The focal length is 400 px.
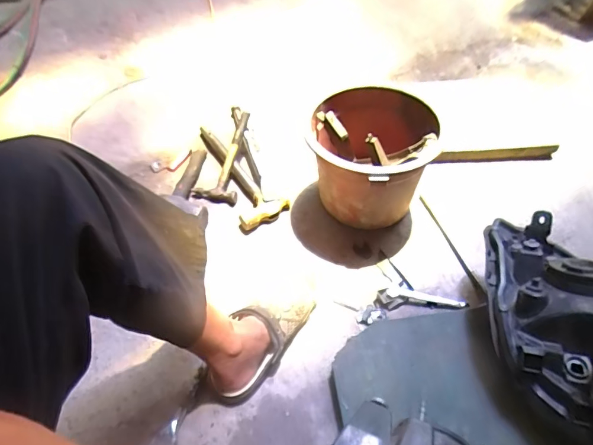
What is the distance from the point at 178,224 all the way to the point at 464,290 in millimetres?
554

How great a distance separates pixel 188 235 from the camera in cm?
56.7

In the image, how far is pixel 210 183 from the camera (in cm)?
95.3

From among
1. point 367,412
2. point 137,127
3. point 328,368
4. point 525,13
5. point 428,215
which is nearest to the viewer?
point 367,412

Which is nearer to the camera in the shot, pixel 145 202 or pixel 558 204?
pixel 145 202

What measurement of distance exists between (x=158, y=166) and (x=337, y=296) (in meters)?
0.569

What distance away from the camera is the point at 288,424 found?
648 mm

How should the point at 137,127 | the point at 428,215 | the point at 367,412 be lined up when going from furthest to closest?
the point at 137,127 > the point at 428,215 > the point at 367,412

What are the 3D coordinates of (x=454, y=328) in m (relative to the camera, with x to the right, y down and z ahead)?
(0.267, 0.179, 0.680)

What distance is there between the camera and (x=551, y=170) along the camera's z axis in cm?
97.4

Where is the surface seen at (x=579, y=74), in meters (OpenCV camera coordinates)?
(0.876, -0.459, 1.244)

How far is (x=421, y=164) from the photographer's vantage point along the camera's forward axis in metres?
0.709

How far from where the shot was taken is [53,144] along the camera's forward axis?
393 millimetres

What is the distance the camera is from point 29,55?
3.600 ft

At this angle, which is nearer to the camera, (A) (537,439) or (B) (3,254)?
(B) (3,254)

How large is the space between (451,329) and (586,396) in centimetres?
19.8

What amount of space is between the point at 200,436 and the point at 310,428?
0.576 ft

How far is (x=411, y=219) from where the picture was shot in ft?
2.908

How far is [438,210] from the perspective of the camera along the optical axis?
2.938 feet

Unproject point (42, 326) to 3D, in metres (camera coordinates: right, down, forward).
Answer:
(-0.229, 0.094, 0.363)

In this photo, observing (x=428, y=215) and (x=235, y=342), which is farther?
(x=428, y=215)

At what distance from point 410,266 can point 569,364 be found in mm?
317

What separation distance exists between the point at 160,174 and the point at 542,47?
128.6cm
